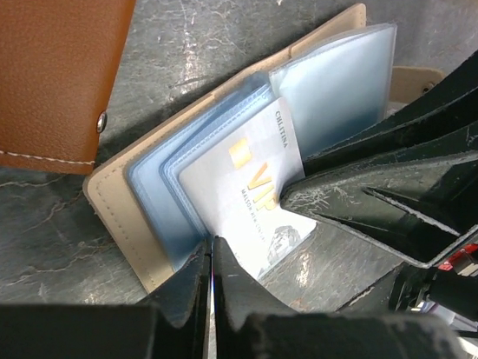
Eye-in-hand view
> Estimate how far the white credit card at [232, 185] sits to the left or right of the gripper tips.
right: 1 cm
> After a 3 cm push forward along its pointing axis, is the end effector still shy of the white credit card at [232, 185]?
a: No
b: Yes
a: No
